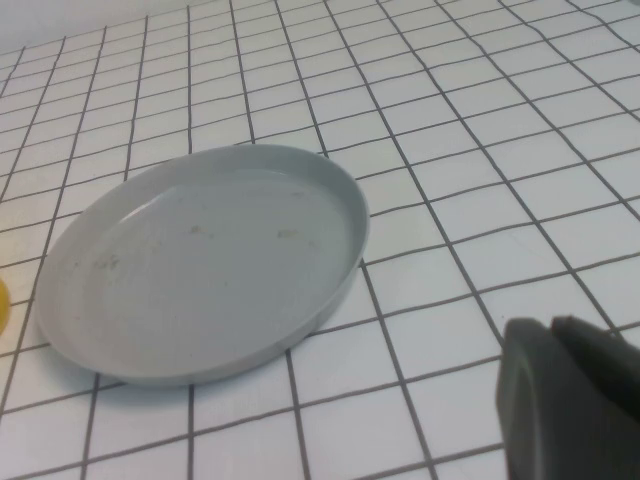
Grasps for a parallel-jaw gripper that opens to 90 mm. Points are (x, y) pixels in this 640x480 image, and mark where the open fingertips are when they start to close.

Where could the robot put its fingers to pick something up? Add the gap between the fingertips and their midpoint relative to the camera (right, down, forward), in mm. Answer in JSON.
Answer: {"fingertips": [[313, 283], [381, 318]], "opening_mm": 46, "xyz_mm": [14, 24, 312]}

